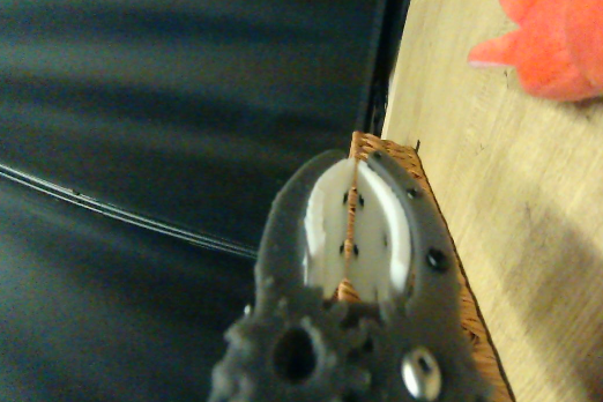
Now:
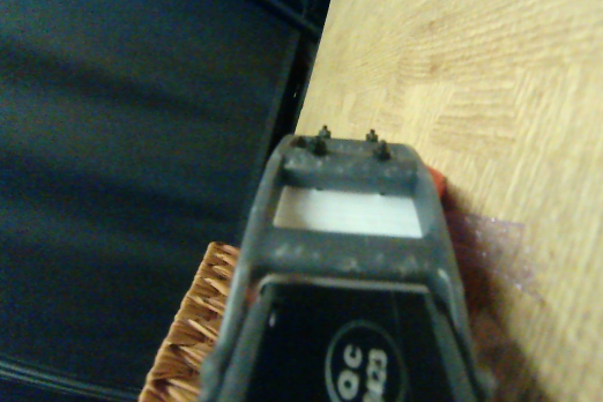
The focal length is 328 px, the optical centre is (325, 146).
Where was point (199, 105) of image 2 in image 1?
[308, 15]
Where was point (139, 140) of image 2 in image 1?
[264, 52]
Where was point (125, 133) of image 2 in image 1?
[253, 47]
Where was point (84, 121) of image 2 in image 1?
[222, 40]
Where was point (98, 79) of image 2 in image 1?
out of view
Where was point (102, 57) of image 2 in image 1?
out of view
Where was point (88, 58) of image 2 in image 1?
out of view
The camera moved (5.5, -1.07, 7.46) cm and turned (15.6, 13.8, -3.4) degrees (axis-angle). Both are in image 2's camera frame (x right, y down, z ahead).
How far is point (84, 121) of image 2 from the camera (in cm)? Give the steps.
Match in image 1: (222, 40)
Lens distortion: too large to triangulate
Depth by eye ≈ 63.8 cm
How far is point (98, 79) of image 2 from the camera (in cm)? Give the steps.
Match in image 1: out of view, so can't triangulate
Depth by eye ≈ 64.3 cm
